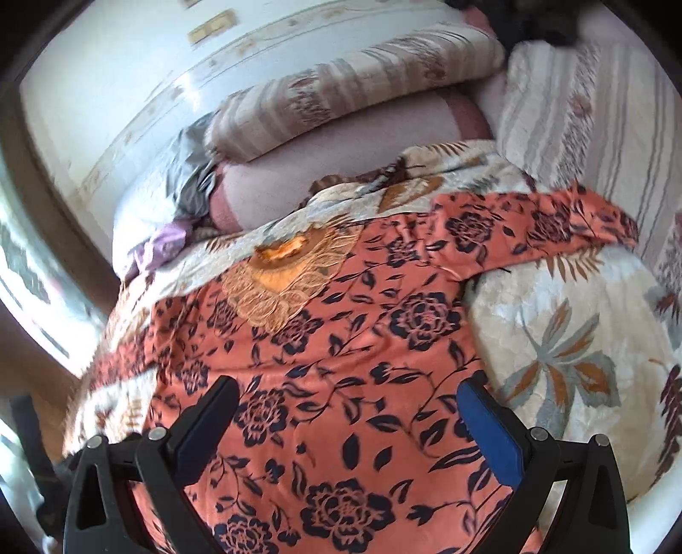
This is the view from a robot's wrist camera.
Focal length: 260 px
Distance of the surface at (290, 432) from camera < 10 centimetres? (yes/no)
No.
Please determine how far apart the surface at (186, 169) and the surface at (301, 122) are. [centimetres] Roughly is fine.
Roughly 43 centimetres.
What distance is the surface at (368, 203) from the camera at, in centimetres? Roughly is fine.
Roughly 52 centimetres.
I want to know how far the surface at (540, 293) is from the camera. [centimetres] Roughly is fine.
Roughly 24 centimetres.
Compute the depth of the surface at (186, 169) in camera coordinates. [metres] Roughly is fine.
Roughly 0.64 metres.
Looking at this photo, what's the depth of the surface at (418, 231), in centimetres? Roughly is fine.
Roughly 37 centimetres.
